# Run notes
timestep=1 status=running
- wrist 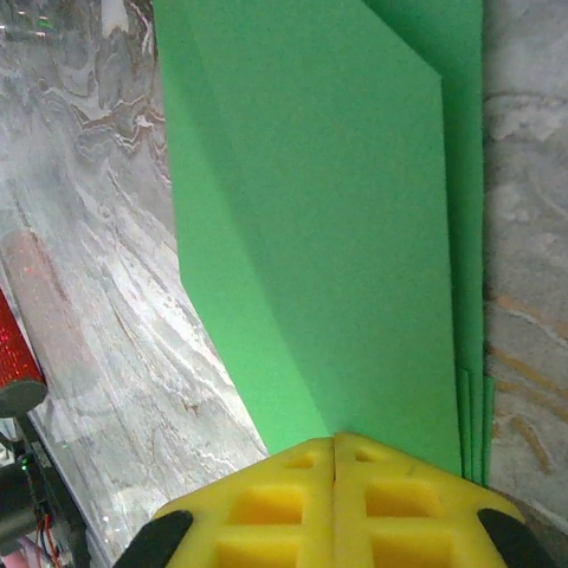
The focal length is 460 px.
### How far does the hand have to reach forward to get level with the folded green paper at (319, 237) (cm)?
about 1.3 centimetres

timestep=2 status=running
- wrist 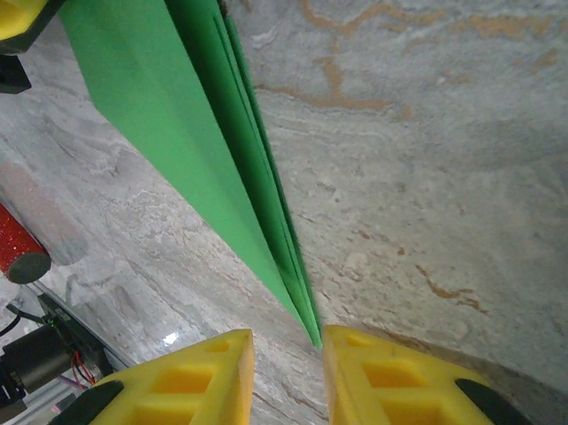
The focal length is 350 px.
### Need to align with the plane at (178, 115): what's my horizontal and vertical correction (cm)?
left 3.6 centimetres, up 5.3 centimetres

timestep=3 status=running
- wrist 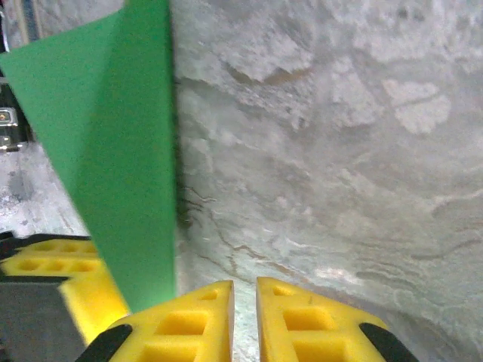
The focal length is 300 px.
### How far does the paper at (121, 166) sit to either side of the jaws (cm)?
left 5.8 centimetres

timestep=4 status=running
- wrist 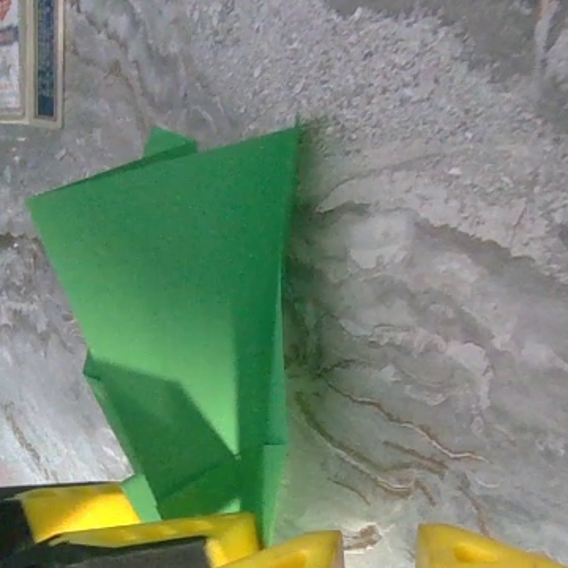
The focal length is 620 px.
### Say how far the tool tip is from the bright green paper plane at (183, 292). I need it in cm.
about 12.5 centimetres

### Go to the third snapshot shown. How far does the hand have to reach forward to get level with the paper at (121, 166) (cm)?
about 6.0 centimetres

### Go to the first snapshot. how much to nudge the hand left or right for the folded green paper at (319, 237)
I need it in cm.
left 0.3 centimetres

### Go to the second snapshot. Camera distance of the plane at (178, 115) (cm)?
about 11.2 centimetres

